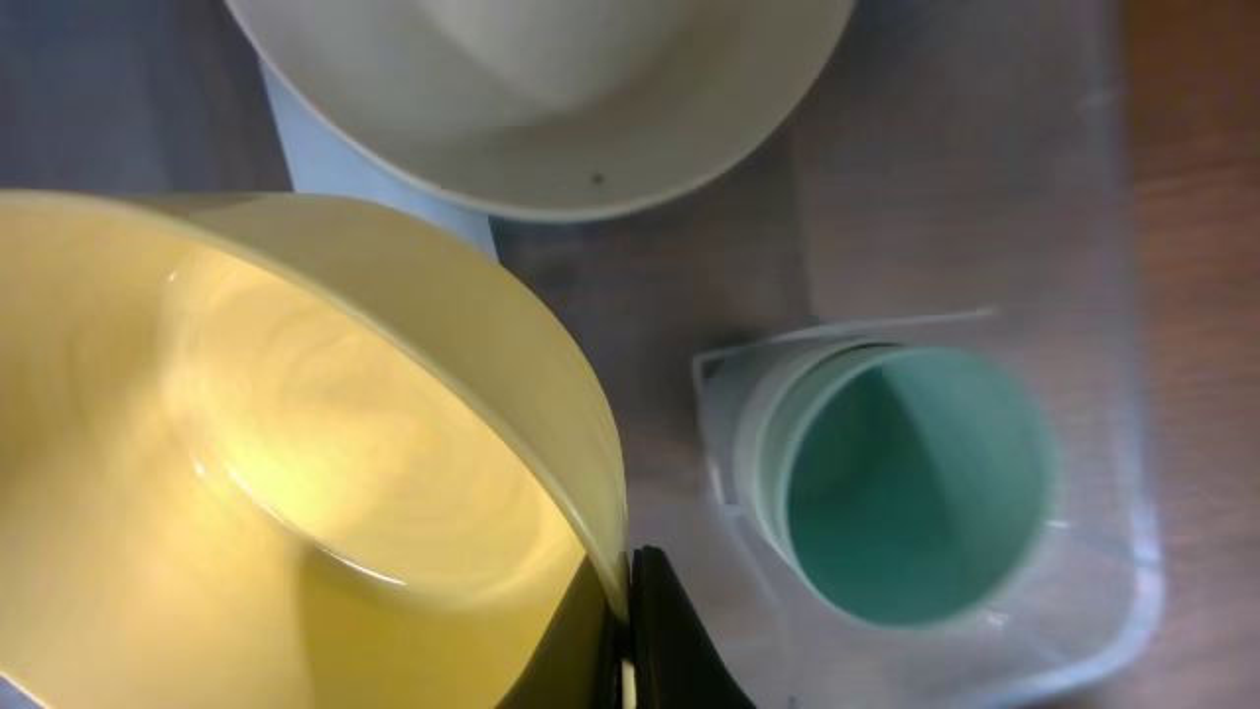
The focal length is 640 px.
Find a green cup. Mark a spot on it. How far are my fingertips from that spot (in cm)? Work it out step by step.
Where the fingertips would meet: pixel (625, 582), depth ≈ 9.5 cm
Green cup: pixel (894, 459), depth ≈ 23.5 cm
Ahead = object depth - fingertip depth = 23.5 - 9.5 = 14.0 cm
Right of the fingertips ≈ 9.8 cm
Down from the fingertips ≈ 0.5 cm
Total distance = √(ahead² + right² + down²) = √(14.0² + 9.8² + 0.5²) = 17.1 cm
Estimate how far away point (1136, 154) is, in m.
0.313
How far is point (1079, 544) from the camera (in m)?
0.329
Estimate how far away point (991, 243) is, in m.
0.305
